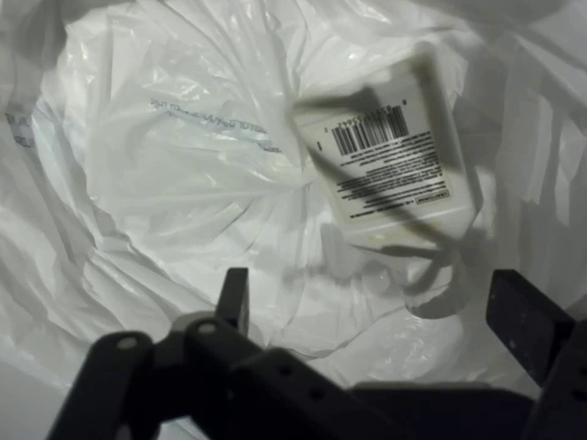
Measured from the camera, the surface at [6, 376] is 42 cm away.
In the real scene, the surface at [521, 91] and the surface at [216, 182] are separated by 14 cm, point to point.
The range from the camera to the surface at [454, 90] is 18 cm.
